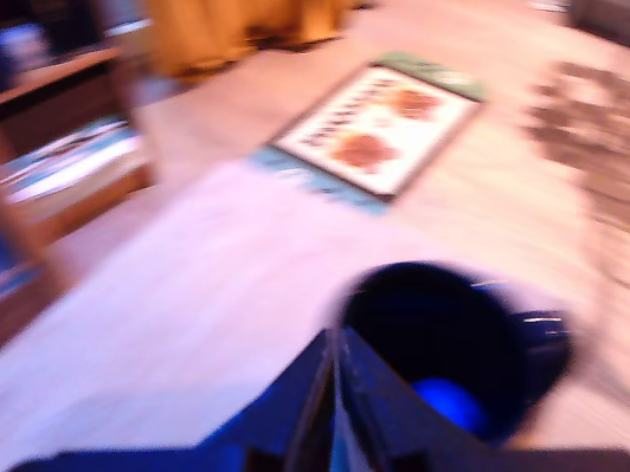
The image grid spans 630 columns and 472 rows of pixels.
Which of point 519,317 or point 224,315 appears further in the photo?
point 224,315

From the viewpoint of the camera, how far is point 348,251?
357mm

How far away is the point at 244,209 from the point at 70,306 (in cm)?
12.8

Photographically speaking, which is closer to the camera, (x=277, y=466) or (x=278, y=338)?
(x=277, y=466)

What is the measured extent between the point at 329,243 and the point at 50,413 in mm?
189

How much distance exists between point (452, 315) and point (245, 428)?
6.73 inches

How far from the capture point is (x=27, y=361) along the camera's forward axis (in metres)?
0.298

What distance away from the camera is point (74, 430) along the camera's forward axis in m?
0.272

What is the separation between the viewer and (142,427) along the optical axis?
0.274m

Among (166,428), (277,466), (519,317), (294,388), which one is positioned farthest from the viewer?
(166,428)

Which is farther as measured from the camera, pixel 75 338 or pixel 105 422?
pixel 75 338

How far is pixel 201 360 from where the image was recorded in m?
0.300

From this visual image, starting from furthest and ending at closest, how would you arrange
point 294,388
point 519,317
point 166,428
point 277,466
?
point 166,428
point 519,317
point 294,388
point 277,466

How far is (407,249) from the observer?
0.359 m

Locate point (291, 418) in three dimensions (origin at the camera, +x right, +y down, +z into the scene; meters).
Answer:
(-0.004, 0.029, 0.086)

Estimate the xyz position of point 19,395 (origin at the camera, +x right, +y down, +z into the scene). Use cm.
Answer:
(-15.5, 8.4, 28.4)

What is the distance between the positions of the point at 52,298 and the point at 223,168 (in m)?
0.224

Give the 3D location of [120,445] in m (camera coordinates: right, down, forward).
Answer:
(-0.096, 0.104, 0.268)

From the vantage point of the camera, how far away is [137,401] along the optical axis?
11.16 inches

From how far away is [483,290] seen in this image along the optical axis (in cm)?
22.1

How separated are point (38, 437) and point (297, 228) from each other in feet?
0.632

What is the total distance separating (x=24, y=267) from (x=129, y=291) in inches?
8.13

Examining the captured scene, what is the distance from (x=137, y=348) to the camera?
0.305m
